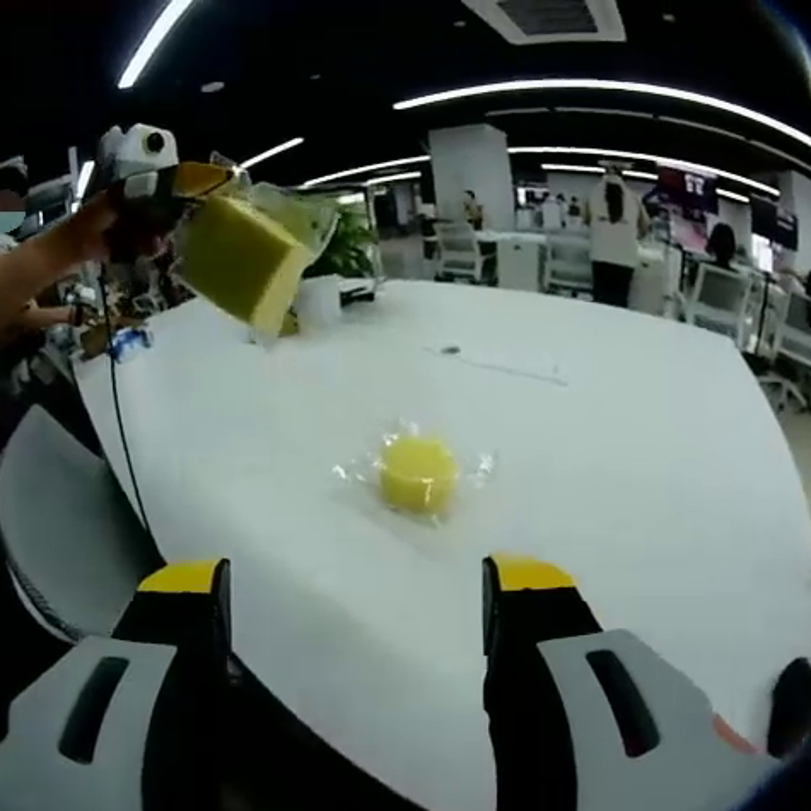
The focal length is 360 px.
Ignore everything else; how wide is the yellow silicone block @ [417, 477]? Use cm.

Around 7.5 cm across.

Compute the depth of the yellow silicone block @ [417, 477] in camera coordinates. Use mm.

It's about 339 mm away.

